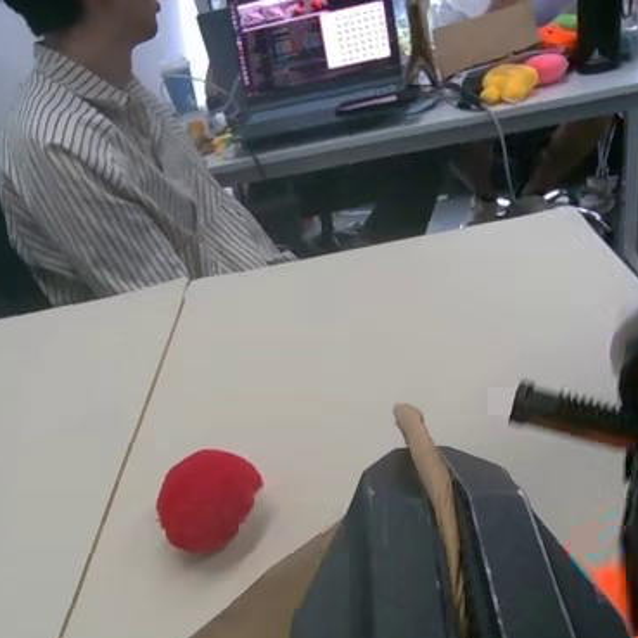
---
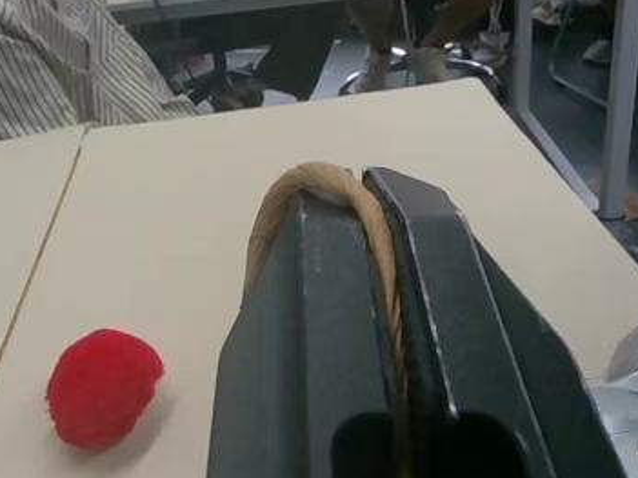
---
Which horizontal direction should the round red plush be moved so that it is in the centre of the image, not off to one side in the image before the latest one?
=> Right.
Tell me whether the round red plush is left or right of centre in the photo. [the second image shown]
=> Left.
